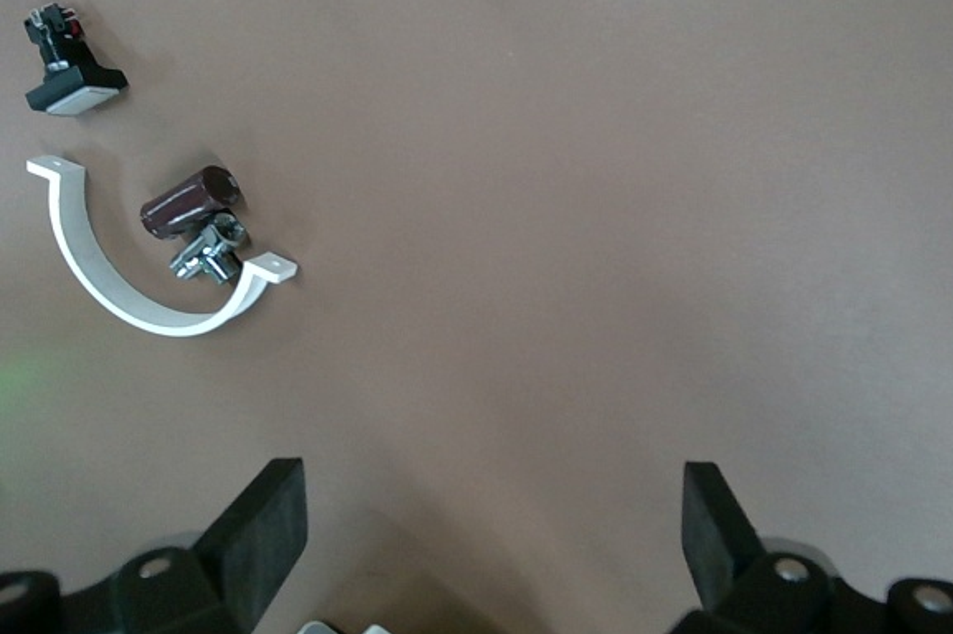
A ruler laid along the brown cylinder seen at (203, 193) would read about 6.7 centimeters.
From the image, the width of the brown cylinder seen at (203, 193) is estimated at 2.7 centimeters.
